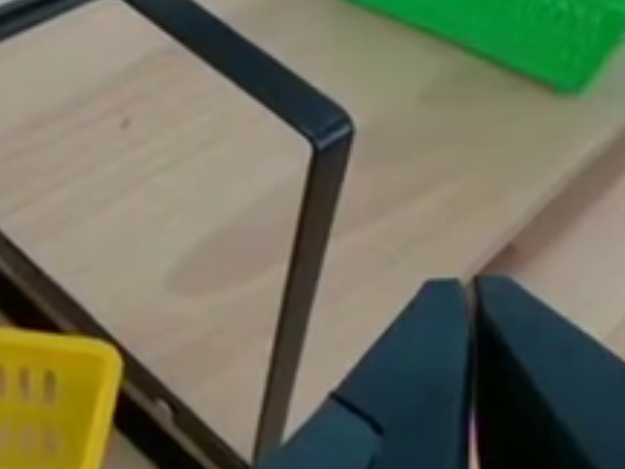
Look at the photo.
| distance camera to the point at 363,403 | 2.9 in |
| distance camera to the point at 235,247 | 12.8 in |
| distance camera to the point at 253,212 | 13.2 in |
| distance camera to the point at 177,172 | 13.5 in |
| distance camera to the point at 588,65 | 15.3 in |
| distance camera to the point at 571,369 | 3.1 in |
